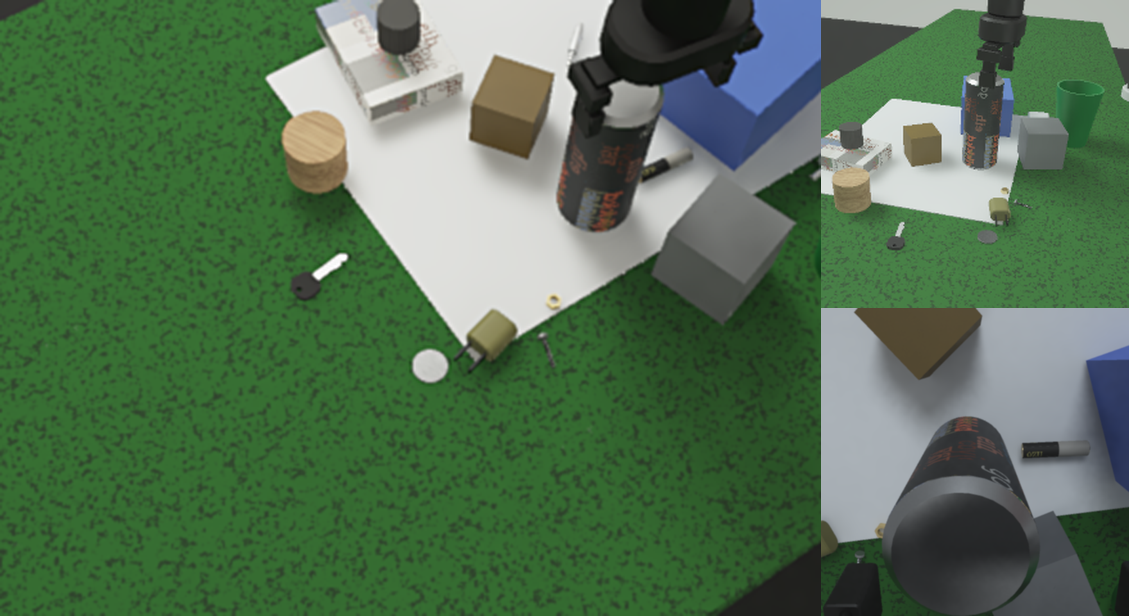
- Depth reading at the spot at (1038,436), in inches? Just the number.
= 9.3
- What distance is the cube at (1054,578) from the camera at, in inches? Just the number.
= 7.9
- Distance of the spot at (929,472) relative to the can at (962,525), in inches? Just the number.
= 0.9
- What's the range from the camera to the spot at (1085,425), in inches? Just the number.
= 9.3
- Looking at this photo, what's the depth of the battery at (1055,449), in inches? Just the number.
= 9.0
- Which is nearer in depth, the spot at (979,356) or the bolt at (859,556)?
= spot at (979,356)
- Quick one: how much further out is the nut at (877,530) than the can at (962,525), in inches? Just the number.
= 5.6
